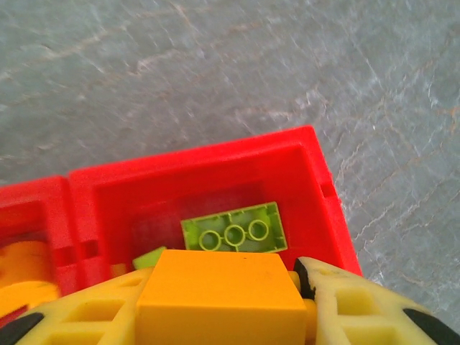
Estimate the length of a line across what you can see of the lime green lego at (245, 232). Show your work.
Physical size ≈ 6.2 cm
Edge pixels: (186, 244), (281, 225)
Apparent size = √((281 − 186)² + (244 − 225)²) = 97 px
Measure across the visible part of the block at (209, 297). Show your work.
Physical size ≈ 3.7 cm
Edge pixels: (139, 297), (300, 297)
Apparent size = 300 − 139 = 161 px
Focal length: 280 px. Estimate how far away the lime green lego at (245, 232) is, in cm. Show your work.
Depth = focal length × physical size / apparent size = 280 × 6.2 / 97 = 17.9 cm
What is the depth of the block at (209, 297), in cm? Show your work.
Depth = focal length × physical size / apparent size = 280 × 3.7 / 161 = 6.4 cm
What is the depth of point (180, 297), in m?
0.06
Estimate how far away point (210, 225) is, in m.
0.18
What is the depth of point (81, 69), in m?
0.21
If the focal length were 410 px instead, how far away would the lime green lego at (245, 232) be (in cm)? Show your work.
Depth = focal length × physical size / apparent size = 410 × 6.2 / 97 = 26.2 cm
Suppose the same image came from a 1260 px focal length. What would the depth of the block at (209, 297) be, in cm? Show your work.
Depth = focal length × physical size / apparent size = 1260 × 3.7 / 161 = 29.0 cm
